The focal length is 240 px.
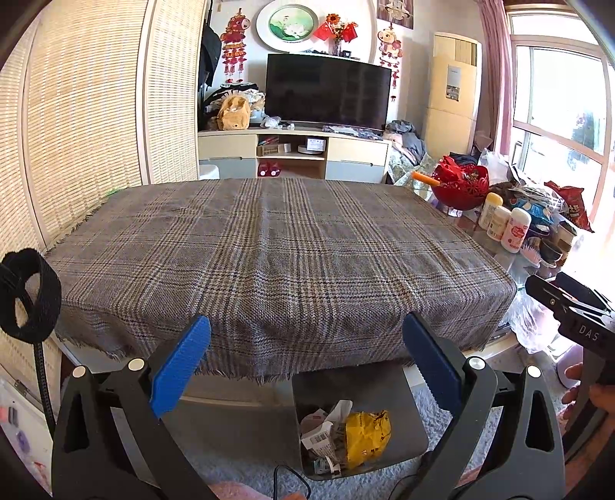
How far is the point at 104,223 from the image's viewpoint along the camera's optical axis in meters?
0.404

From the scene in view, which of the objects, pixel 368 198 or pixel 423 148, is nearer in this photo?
pixel 368 198

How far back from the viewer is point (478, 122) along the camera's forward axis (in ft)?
4.859

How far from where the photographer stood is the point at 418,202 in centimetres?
61.9

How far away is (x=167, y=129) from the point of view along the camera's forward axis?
788 mm

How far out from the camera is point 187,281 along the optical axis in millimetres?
281

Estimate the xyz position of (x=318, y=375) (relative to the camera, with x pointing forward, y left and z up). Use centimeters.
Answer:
(40.6, -2.1, -24.4)

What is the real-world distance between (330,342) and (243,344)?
0.353ft

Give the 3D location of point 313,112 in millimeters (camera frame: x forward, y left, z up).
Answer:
(1750, -42, 1134)

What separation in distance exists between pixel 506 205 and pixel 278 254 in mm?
700

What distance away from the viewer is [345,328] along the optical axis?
268 mm

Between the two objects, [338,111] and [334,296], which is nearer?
[334,296]

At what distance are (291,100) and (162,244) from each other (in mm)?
1802

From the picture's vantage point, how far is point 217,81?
63.45 inches

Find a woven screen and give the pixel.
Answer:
(76,134)

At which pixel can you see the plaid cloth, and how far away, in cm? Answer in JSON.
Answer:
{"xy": [268, 250], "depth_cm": 35.9}

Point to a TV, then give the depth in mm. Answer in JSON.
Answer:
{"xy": [326, 94], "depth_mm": 1674}

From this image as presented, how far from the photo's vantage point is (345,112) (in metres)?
1.775

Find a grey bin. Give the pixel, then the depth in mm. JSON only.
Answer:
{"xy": [407, 400], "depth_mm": 300}

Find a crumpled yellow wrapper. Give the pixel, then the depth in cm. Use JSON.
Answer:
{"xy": [365, 434], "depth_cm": 28.6}

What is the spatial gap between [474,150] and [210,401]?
243.2cm

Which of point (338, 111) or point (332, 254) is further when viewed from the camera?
point (338, 111)
